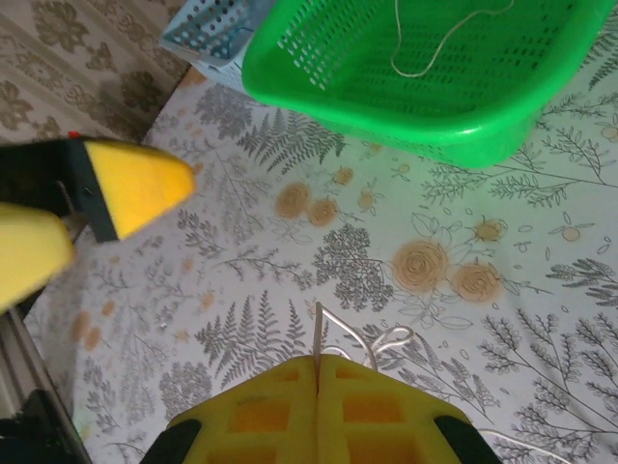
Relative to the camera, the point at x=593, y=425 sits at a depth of 0.20 m.
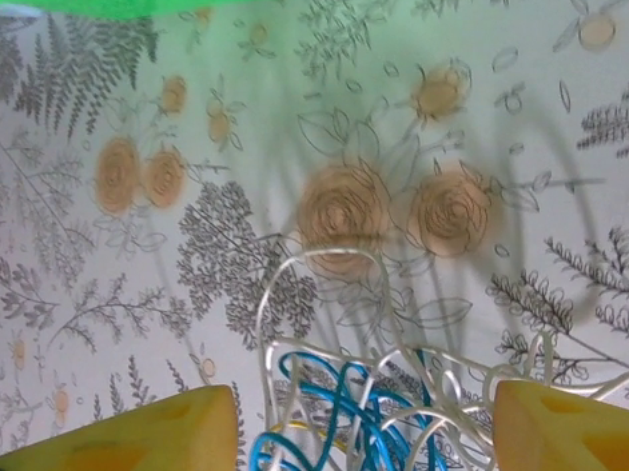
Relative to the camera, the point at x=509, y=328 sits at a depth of 0.15 m.
